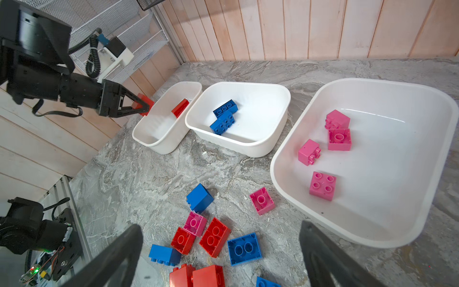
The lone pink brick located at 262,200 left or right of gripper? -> right
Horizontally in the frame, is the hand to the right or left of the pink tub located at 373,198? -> left
